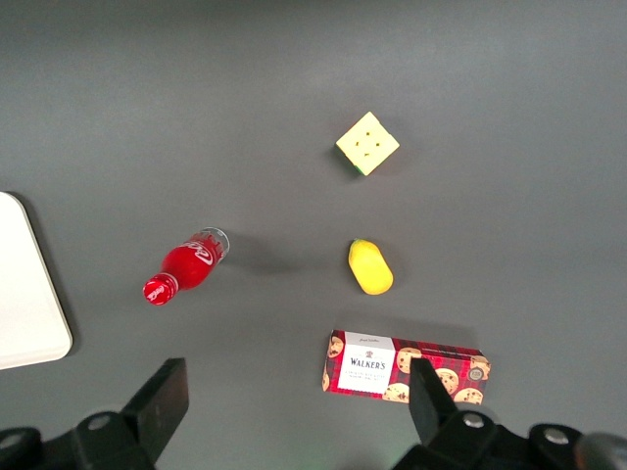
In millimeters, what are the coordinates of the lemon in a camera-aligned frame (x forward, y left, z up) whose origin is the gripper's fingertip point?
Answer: (355, -85, 0)
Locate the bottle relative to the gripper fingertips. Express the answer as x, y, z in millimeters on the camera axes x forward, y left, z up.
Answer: (272, 137, 20)
